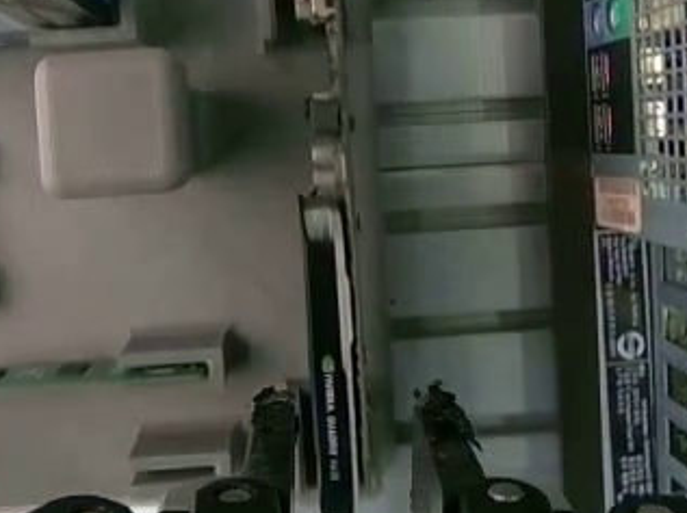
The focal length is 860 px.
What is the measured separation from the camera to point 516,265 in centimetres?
32.3

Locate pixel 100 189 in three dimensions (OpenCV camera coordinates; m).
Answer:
(-0.048, -0.013, 0.167)

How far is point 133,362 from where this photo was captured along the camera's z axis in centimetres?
28.9

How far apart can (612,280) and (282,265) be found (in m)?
0.12

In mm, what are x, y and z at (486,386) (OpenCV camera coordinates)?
(53, 48, 328)

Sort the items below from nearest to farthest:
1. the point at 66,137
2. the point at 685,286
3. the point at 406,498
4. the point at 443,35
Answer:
the point at 66,137
the point at 685,286
the point at 443,35
the point at 406,498

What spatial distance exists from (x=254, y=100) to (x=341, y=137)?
7.9cm

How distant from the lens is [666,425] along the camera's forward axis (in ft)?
1.01

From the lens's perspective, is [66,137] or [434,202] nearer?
[66,137]

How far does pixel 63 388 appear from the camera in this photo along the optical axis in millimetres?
285

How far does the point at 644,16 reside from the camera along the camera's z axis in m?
0.25

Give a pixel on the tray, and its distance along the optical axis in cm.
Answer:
[59,269], 30.7 cm

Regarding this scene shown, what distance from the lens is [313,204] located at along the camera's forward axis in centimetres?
24.2

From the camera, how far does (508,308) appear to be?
0.33 meters

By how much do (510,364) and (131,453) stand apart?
141 mm

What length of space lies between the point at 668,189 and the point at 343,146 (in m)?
0.10

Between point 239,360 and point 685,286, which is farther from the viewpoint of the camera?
point 239,360

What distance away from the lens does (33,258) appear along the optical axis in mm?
306
